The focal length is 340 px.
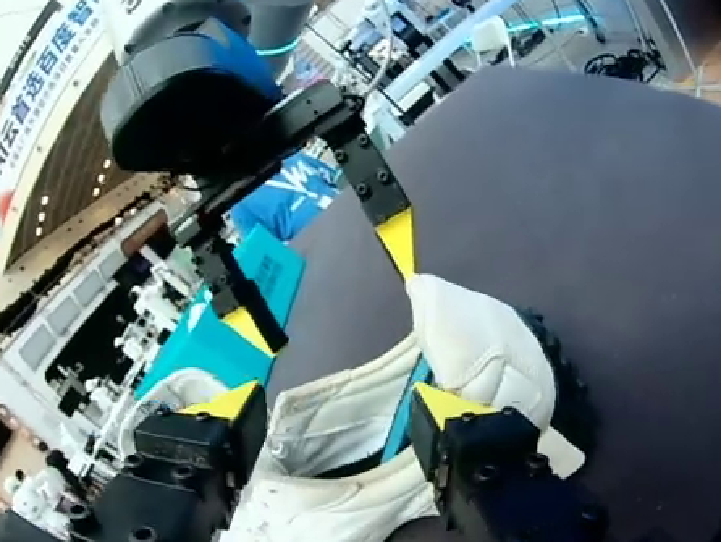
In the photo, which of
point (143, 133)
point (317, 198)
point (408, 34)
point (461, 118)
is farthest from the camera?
point (408, 34)

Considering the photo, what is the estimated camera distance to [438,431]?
87 mm

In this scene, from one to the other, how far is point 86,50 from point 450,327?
7050mm

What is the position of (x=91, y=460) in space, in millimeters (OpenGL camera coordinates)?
(-3417, -2544, -2886)

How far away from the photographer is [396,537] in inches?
6.77

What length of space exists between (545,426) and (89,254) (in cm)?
778.5

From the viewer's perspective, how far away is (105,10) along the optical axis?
0.13 m

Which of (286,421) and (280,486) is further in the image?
(286,421)

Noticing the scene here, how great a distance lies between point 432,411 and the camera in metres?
0.10

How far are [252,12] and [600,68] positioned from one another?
2.40m

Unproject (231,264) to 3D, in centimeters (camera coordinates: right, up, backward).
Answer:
(-7.6, 0.3, -19.4)

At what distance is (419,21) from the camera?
2395mm

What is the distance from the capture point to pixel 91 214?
577.6cm

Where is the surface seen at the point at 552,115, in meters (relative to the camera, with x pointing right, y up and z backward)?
(0.252, 0.195, -0.359)

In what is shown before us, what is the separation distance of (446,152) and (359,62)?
212.4 cm

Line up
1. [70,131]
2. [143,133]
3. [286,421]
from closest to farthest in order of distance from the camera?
[143,133] → [286,421] → [70,131]

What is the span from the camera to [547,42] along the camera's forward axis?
254.8cm

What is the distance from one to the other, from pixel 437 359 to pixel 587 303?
14.1 centimetres

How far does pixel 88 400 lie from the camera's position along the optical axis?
3.87 meters

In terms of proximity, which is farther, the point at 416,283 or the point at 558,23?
the point at 558,23

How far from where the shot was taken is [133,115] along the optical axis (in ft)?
0.32

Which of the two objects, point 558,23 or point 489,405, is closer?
point 489,405

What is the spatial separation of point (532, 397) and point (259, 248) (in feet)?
2.07
